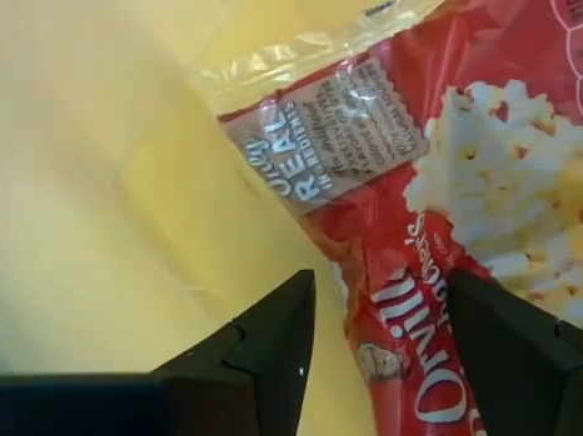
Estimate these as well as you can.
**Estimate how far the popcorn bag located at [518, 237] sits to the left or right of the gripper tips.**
1.2 inches right

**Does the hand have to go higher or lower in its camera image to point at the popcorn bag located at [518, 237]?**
up

